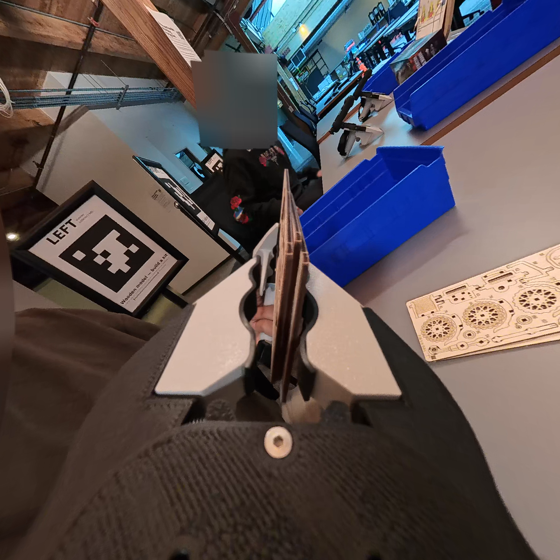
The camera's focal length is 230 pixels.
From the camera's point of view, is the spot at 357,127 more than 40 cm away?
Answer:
Yep.
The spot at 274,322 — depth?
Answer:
16.3 cm.
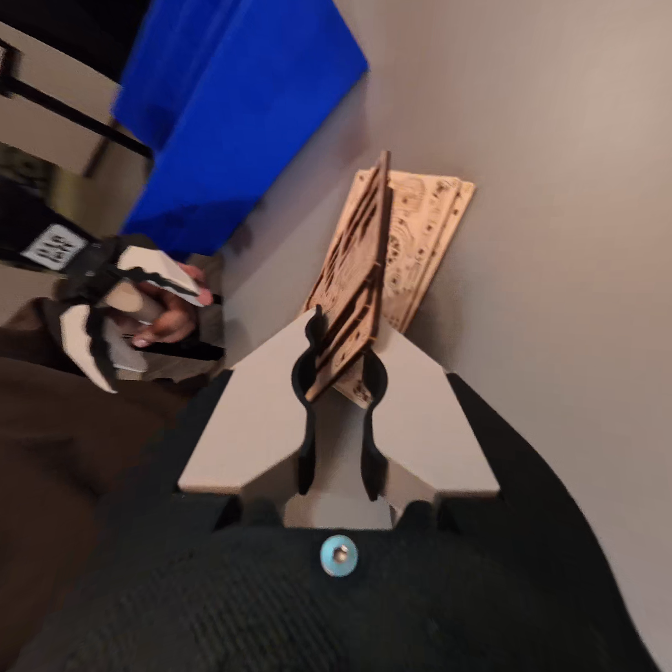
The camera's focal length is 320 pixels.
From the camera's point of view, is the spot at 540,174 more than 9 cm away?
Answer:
Yep.
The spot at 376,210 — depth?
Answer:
11.9 cm.
